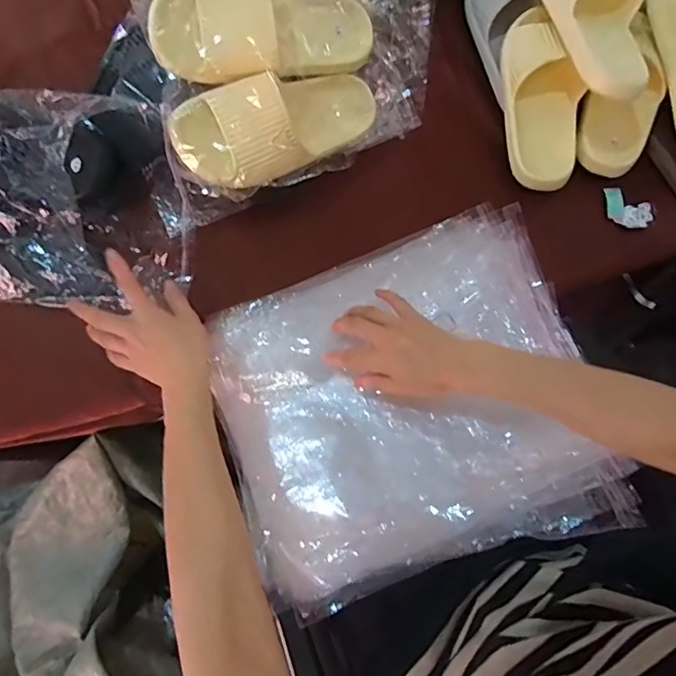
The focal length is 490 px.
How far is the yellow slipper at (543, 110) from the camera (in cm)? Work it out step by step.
Edge pixels: (538, 5), (551, 191)
Physical span parallel to the image plane ~ 23.5 cm
Apparent span = sqrt((551 - 538)**2 + (191 - 5)**2) = 186 px
Distance = focal length * physical span / apparent span = 490 * 23.5 / 186 = 61.9 cm
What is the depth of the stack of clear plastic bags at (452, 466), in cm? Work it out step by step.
Edge pixels: (230, 456), (579, 353)
Physical span parallel to the image plane ~ 40.3 cm
Apparent span = sqrt((579 - 230)**2 + (456 - 353)**2) = 364 px
Distance = focal length * physical span / apparent span = 490 * 40.3 / 364 = 54.2 cm
